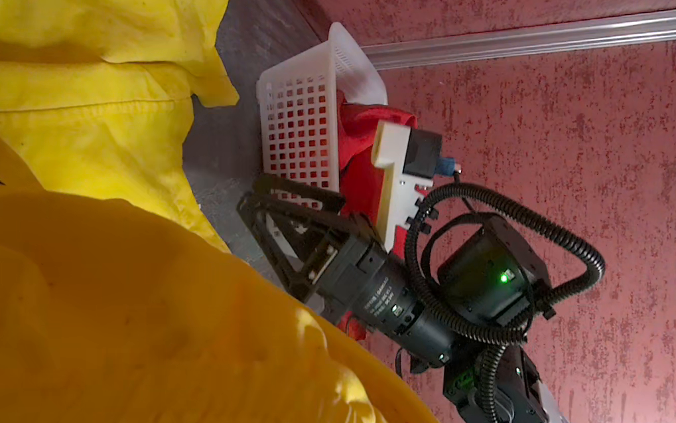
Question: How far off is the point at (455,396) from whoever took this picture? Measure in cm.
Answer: In this image, the depth of the point at (455,396) is roughly 34.2 centimetres.

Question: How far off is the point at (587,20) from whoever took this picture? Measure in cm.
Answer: In this image, the depth of the point at (587,20) is roughly 78.6 centimetres.

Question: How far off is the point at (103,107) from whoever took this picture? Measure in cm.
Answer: In this image, the depth of the point at (103,107) is roughly 27.7 centimetres.

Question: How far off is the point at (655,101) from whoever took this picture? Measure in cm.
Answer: In this image, the depth of the point at (655,101) is roughly 78.3 centimetres.

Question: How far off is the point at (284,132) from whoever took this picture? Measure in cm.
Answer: In this image, the depth of the point at (284,132) is roughly 52.4 centimetres.

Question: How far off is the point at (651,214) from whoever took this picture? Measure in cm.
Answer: In this image, the depth of the point at (651,214) is roughly 77.0 centimetres.

